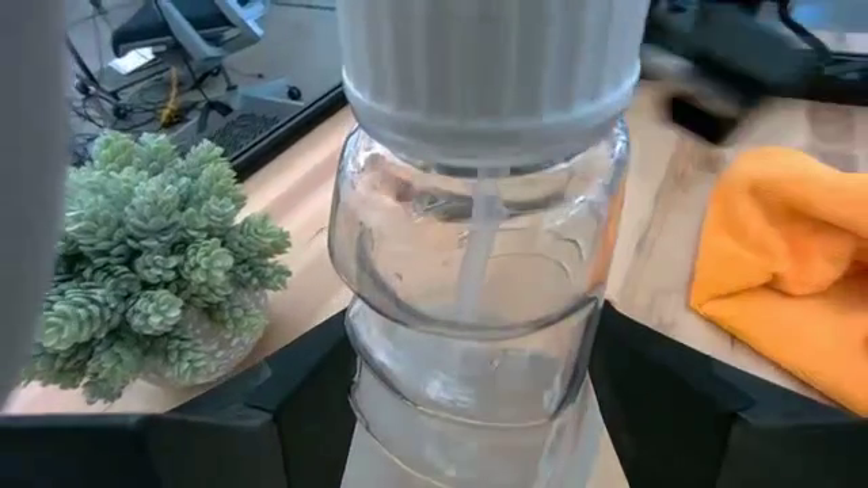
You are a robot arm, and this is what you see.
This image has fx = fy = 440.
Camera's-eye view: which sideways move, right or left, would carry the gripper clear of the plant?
right

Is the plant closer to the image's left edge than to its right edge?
yes

